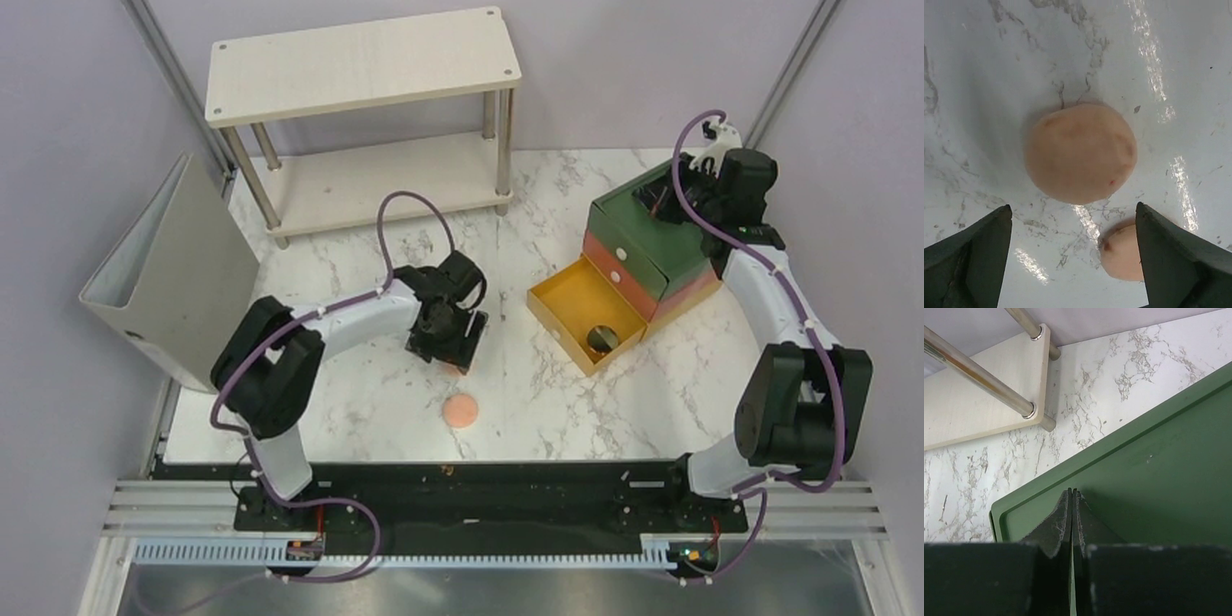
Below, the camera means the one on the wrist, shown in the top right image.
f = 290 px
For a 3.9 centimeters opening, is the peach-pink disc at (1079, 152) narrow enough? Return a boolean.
False
